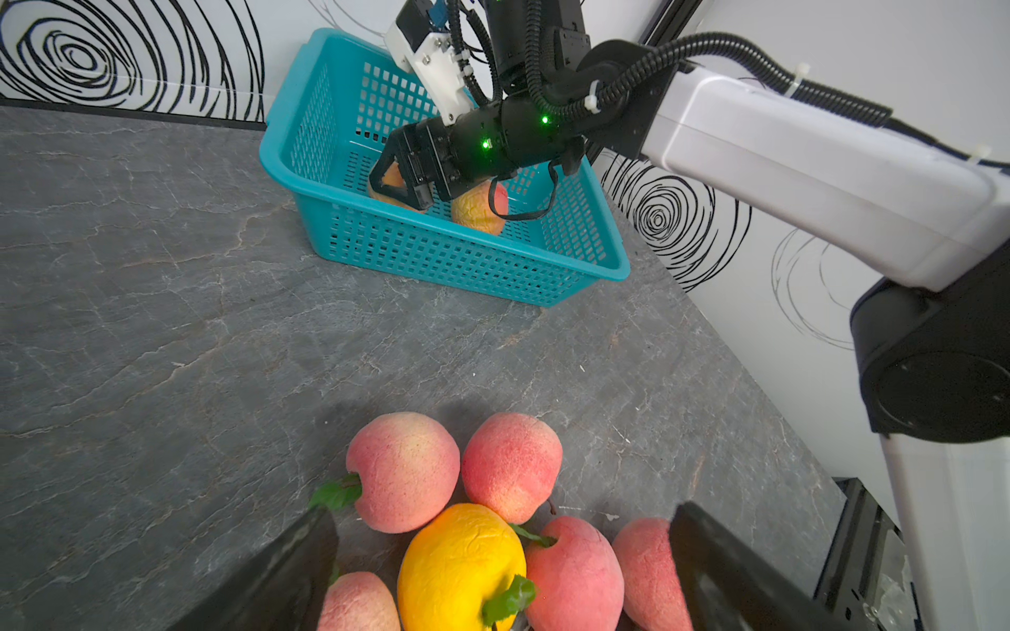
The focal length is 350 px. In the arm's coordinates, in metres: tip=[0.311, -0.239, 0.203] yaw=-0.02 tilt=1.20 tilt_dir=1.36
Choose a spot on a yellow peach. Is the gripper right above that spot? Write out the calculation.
Yellow peach: pixel (459, 563)
Going straight down, the gripper lands at: (387, 575)
Gap right in the picture: about 0.036 m
Gap up in the picture: about 0.006 m
Picture right, in the arm's axes = (cos(yaw), sin(yaw)) = (cos(-0.02), sin(-0.02)) = (1.000, -0.020)
Picture up, in the arm's axes = (-sin(yaw), cos(yaw)) = (0.020, 1.000)
Move = gap right * picture right + gap up * picture up = 0.036 * (1.000, -0.020) + 0.006 * (0.020, 1.000) = (0.036, 0.005) m
New position = tip + move = (0.311, -0.239) + (0.036, 0.005) = (0.347, -0.234) m
Distance to move = sqrt(0.036^2 + 0.005^2) = 0.036 m
Lined up (within 0.02 m)? 0.036 >= 0.02, so no
